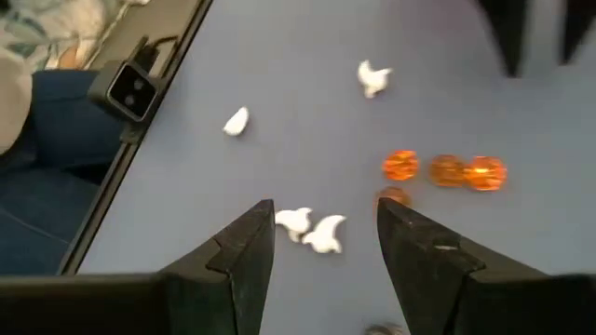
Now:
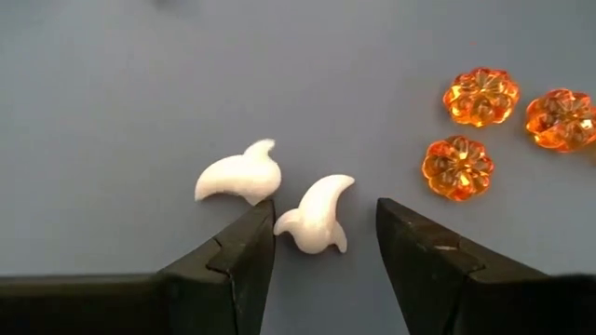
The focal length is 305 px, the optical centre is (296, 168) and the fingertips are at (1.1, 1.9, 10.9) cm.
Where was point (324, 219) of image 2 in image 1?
[329, 238]
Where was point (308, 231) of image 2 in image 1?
[320, 241]
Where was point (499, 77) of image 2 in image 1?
[409, 153]
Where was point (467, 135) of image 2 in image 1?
[396, 185]
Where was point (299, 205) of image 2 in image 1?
[316, 229]
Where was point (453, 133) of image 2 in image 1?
[392, 184]
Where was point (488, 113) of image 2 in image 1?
[408, 171]
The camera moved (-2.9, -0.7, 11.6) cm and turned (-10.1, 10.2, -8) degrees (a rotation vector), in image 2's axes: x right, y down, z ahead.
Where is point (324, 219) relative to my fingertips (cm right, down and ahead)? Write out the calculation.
Same point in image 1: (329, 238)
Lens distortion: small
Corrected for the turn = (329, 238) rotated by (10.1, -10.2, 8) degrees = (268, 183)
Disparity in x = 268 - 324 = -56 px
Pixels from centre = 268 - 296 = -28 px
Depth = (focal length * move right - pixels from centre * move ahead) / disparity = (305 * (-2.9) - (-28) * 11.6) / (-56) = (-884.5 - (-324.8)) / (-56) = -559.7 / (-56) = 10.0 cm
Right of the camera = (x - centre x) * depth / focal length = (324 - 296) * 10.0 / 305 = 0.9 cm
Down from the camera = (y - centre y) * depth / focal length = (219 - 168) * 10.0 / 305 = 1.7 cm
Offset = (right, down, depth) - fingertips = (0.9, 1.7, 10.0) - (1.1, 1.9, 10.9) = (-0.2, -0.2, -0.9) cm
Between the fingers? yes
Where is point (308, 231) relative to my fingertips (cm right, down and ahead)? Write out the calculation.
Same point in image 1: (320, 241)
Lens distortion: small
Corrected for the turn = (320, 241) rotated by (10.1, -10.2, 8) degrees = (259, 185)
Disparity in x = 259 - 308 = -49 px
Pixels from centre = 259 - 296 = -37 px
Depth = (focal length * move right - pixels from centre * move ahead) / disparity = (305 * (-2.9) - (-37) * 11.6) / (-49) = (-884.5 - (-429.2)) / (-49) = -455.3 / (-49) = 9.3 cm
Right of the camera = (x - centre x) * depth / focal length = (308 - 296) * 9.3 / 305 = 0.4 cm
Down from the camera = (y - centre y) * depth / focal length = (231 - 168) * 9.3 / 305 = 1.9 cm
Offset = (right, down, depth) - fingertips = (0.4, 1.9, 9.3) - (1.1, 1.9, 10.9) = (-0.7, 0.0, -1.6) cm
Between the fingers? yes
